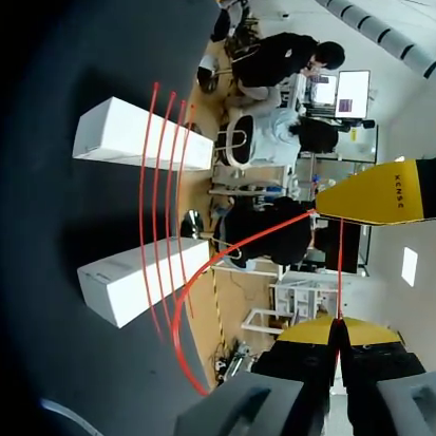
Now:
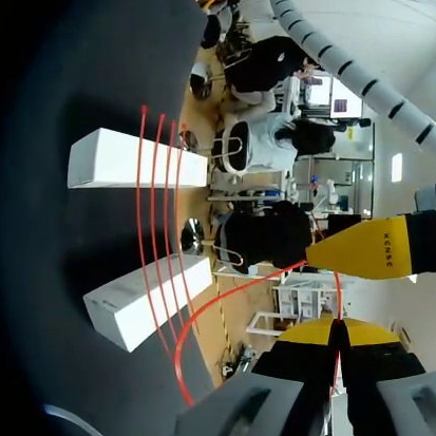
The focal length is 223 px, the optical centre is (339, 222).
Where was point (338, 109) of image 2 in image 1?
[343, 109]
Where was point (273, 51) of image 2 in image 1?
[281, 47]
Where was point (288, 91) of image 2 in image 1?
[294, 88]
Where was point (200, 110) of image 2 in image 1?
[205, 103]
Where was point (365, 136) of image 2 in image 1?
[369, 138]
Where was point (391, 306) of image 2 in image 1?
[387, 309]
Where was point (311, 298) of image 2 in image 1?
[308, 297]
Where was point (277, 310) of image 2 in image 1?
[272, 308]
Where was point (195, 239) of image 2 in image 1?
[195, 231]
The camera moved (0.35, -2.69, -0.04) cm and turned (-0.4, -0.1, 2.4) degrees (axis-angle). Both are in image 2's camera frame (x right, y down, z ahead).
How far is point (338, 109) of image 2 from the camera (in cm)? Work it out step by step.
Same point in image 1: (343, 109)
Lens distortion: too large to triangulate
Depth ≈ 222.0 cm
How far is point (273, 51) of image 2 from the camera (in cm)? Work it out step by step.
Same point in image 1: (281, 47)
Lens distortion: too large to triangulate
Depth ≈ 110.0 cm
